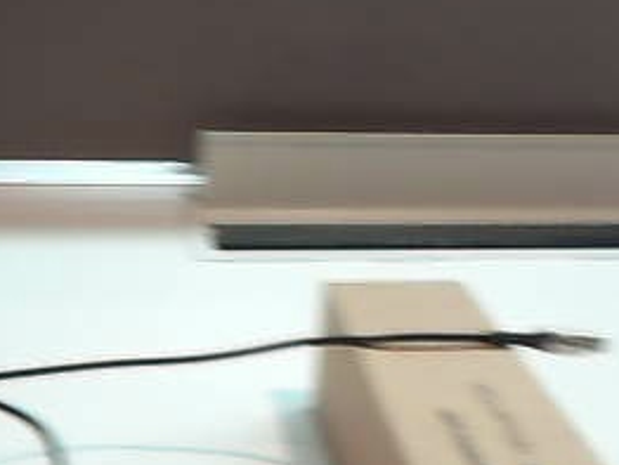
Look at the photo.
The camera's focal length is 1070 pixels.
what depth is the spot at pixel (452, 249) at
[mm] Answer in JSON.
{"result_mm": 727}
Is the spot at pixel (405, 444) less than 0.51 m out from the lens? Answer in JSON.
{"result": true}
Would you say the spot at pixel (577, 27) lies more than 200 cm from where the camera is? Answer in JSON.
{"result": false}
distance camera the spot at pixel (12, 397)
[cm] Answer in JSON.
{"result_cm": 49.3}
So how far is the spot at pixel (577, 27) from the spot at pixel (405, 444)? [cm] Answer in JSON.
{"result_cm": 53.6}
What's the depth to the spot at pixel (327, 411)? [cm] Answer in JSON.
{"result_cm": 46.9}
